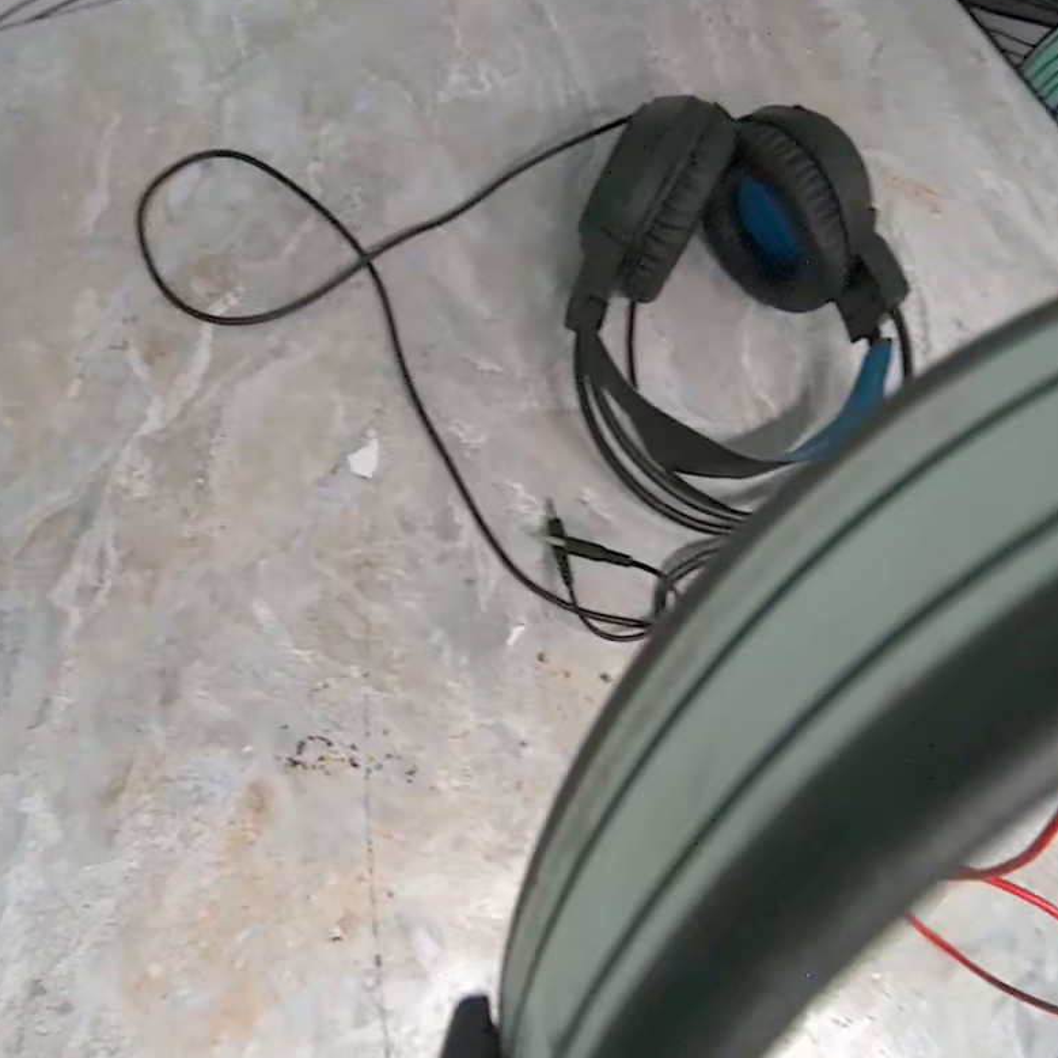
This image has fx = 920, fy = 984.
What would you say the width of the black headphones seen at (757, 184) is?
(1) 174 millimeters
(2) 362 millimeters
1
